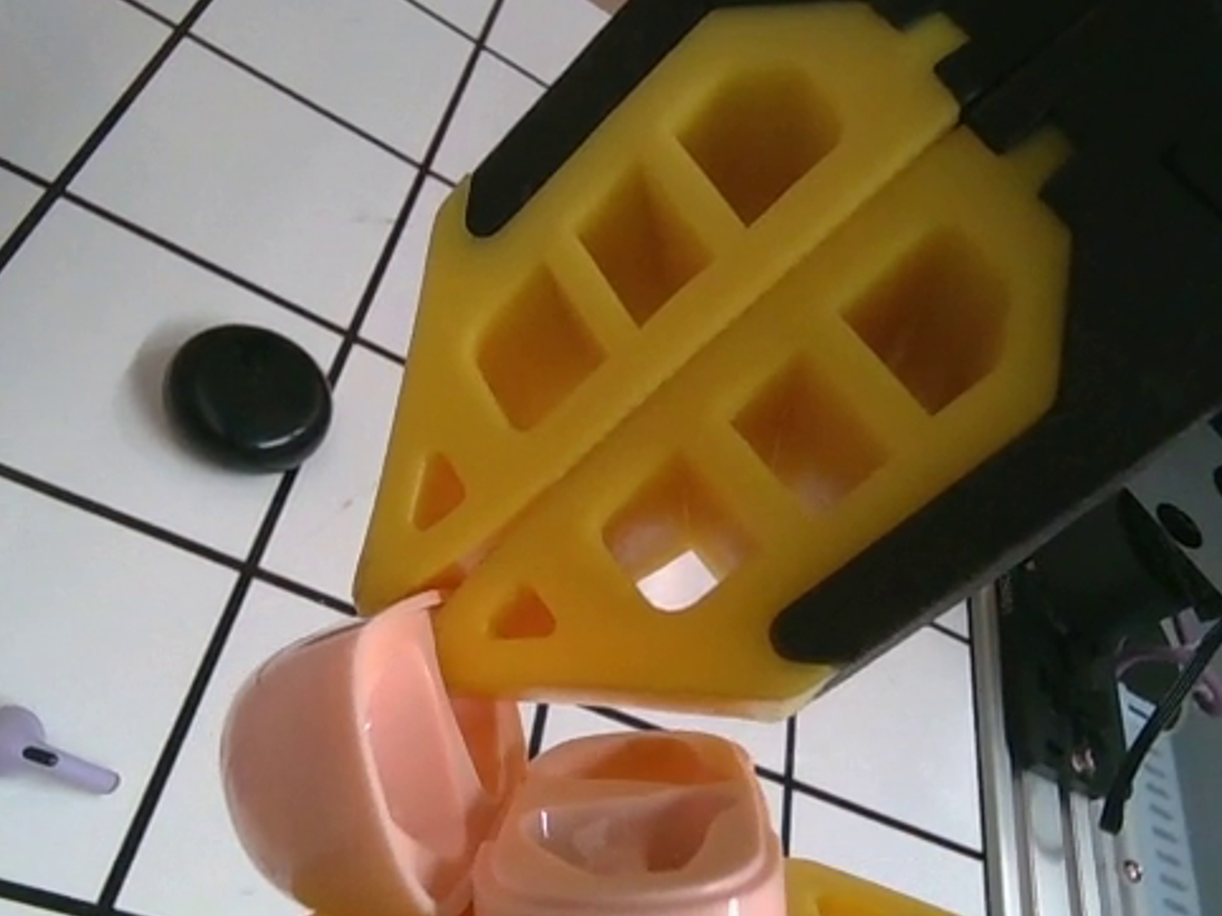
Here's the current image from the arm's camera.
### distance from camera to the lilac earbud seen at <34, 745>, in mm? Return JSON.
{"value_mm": 237}

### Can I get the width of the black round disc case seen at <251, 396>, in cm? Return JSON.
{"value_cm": 4.8}

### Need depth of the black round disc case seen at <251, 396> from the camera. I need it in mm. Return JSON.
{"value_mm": 297}

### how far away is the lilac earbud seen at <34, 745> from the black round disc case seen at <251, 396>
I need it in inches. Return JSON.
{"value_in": 4.5}

